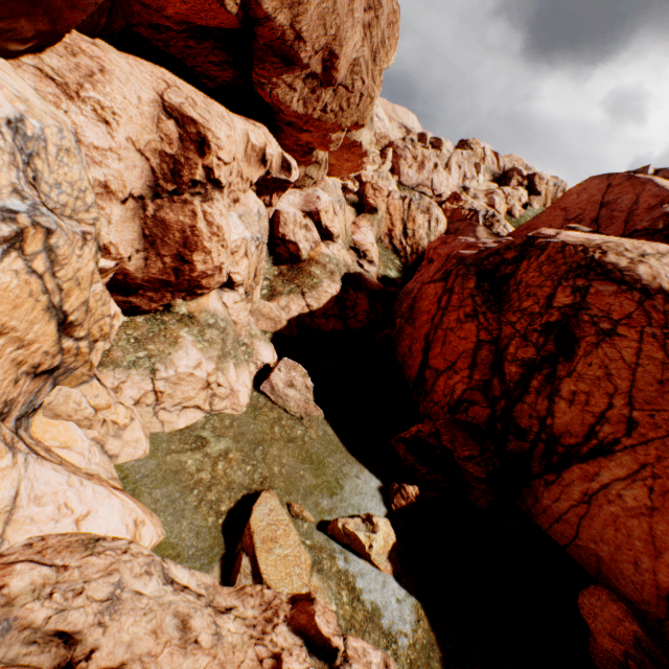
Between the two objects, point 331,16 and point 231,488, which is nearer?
point 231,488

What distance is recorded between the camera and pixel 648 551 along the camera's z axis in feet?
39.0

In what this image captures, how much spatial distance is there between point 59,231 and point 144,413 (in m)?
7.64

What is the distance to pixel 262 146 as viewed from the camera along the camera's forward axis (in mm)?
15398

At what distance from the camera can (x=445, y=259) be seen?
23234 mm

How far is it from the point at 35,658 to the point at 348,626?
7.42m

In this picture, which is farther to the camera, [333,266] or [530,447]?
[333,266]

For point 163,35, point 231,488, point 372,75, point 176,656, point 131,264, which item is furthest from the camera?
point 372,75

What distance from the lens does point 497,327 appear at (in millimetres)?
16406

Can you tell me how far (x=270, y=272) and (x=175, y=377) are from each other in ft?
46.6

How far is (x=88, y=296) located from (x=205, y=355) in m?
5.73

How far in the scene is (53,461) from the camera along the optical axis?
8539 millimetres

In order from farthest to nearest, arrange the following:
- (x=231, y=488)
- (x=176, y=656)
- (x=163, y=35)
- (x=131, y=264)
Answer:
(x=163, y=35), (x=231, y=488), (x=131, y=264), (x=176, y=656)

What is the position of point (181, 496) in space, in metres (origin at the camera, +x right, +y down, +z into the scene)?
(-5.08, 5.35, 11.09)

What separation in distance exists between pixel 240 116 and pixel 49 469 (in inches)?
643

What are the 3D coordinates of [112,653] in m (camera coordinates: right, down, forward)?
(-3.77, 5.42, 5.68)

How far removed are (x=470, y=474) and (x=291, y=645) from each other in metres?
10.2

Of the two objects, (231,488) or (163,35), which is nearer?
(231,488)

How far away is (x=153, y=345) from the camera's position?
12.9 meters

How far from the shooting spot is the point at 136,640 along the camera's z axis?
19.8 ft

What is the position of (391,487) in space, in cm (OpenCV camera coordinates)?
(238, 639, 1396)

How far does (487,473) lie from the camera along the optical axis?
48.3 ft

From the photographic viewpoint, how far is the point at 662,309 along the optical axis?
13109mm
